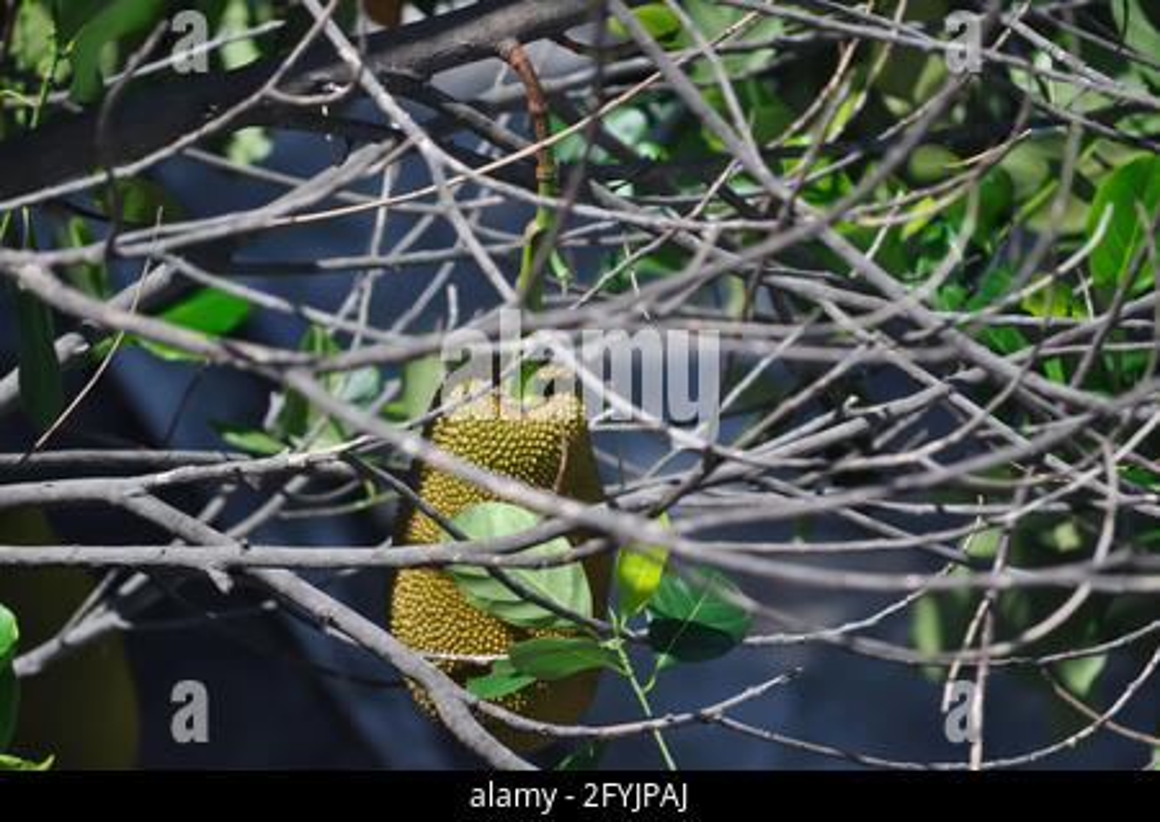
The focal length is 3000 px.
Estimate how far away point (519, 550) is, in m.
2.434
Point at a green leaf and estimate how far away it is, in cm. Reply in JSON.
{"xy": [534, 581], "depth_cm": 278.9}
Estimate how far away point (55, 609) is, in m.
3.524
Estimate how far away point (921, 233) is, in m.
3.507
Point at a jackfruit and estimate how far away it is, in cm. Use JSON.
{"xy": [439, 599], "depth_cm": 296.6}
